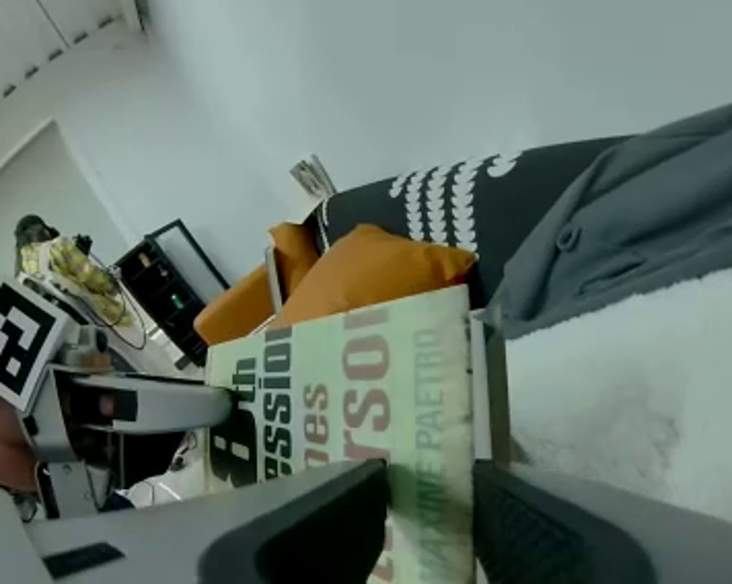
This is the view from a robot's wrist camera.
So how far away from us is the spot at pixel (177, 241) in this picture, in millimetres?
Approx. 2424 millimetres
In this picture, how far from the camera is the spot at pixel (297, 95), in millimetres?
Approx. 805 millimetres
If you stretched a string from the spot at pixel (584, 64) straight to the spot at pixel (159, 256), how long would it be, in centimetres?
Approx. 261.1 centimetres
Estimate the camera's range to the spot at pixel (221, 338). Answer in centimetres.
Approx. 112.7 centimetres
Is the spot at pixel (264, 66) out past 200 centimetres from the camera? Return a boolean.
False
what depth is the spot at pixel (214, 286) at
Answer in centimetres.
Approx. 260.6 centimetres
